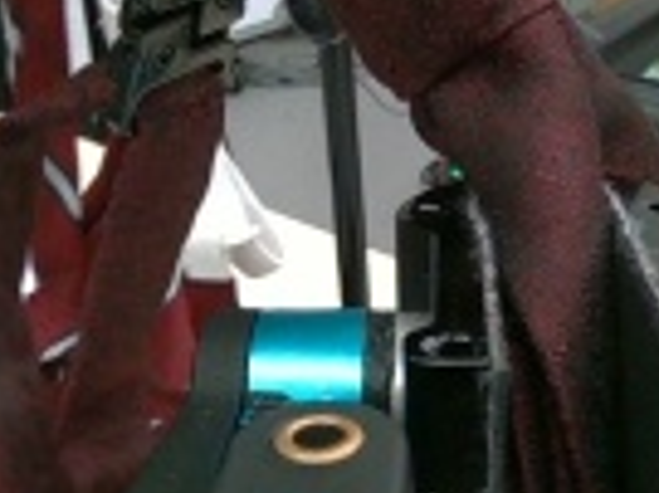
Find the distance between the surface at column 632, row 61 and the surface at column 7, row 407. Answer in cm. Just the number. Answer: 10.0
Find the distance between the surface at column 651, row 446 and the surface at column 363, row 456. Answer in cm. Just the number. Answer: 2.7
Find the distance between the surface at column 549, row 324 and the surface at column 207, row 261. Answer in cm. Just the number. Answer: 19.0
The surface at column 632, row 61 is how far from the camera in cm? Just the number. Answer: 14.4
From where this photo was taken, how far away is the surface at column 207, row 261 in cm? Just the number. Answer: 27.2
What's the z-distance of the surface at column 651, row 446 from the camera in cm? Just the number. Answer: 8.0
